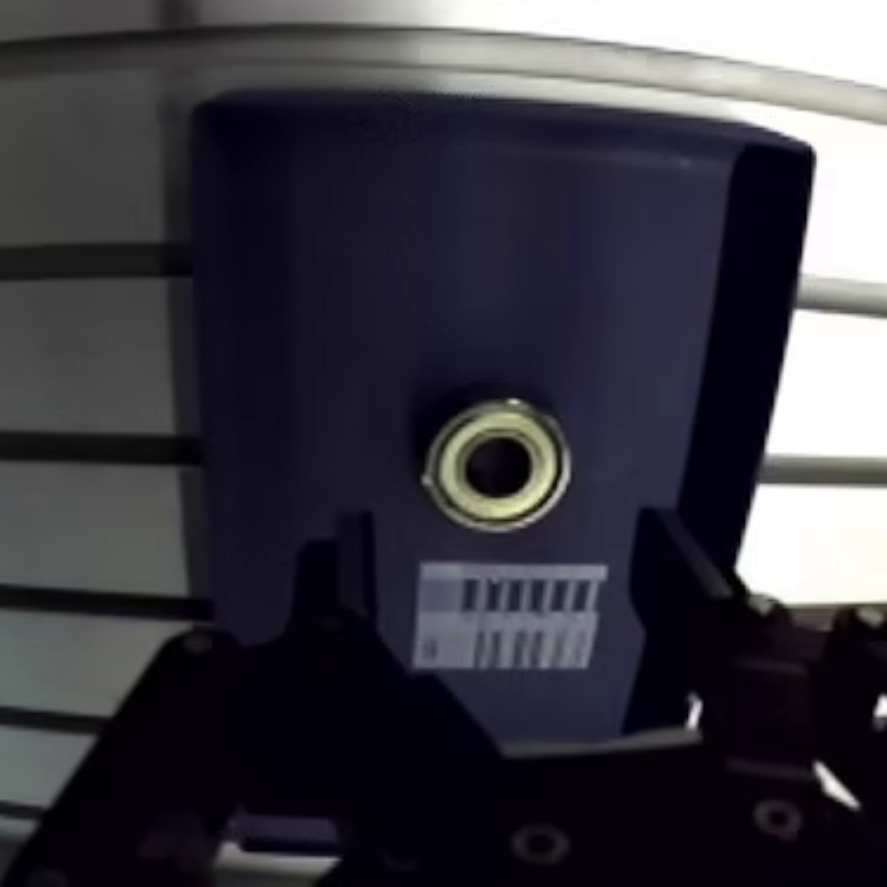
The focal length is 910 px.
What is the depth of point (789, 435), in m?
0.221
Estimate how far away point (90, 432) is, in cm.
22.6
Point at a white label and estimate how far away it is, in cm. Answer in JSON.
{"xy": [515, 616], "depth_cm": 24.1}
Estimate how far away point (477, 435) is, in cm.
20.7
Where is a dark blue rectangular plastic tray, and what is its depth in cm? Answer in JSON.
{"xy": [298, 286], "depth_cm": 20.2}
